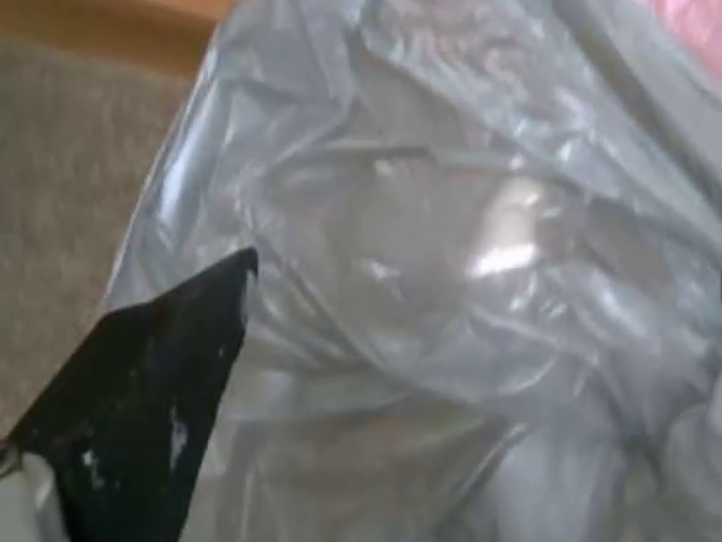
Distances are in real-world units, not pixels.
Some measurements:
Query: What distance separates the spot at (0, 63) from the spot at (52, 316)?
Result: 14.6 centimeters
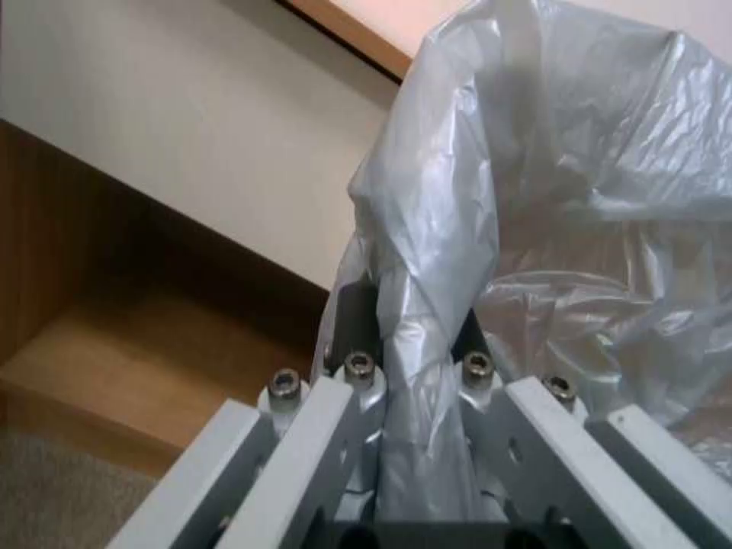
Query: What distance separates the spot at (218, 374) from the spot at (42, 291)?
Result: 20.6 centimeters
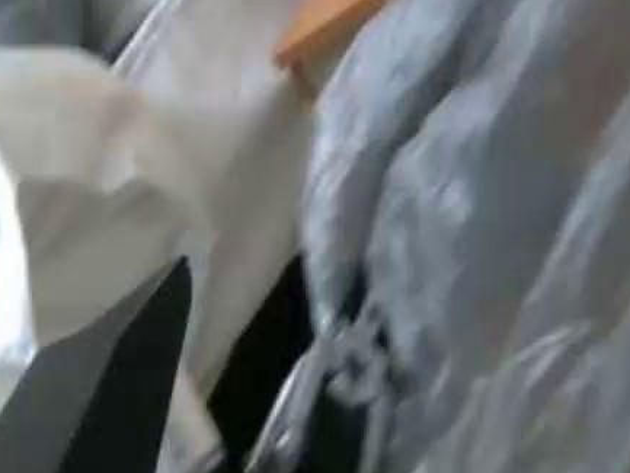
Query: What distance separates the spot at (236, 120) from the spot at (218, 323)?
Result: 14.8 centimeters
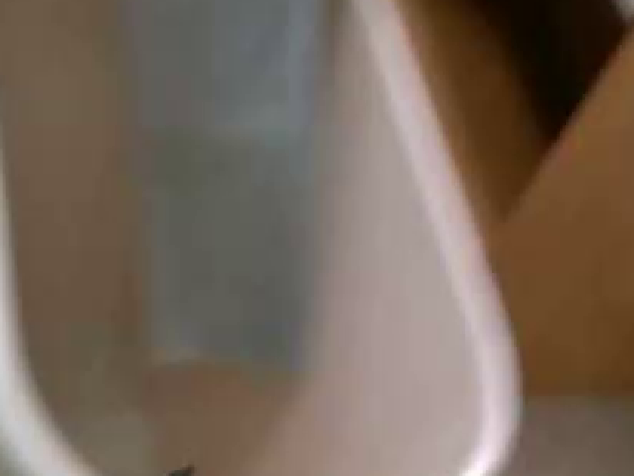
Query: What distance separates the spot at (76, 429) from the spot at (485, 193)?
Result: 34.6 centimeters
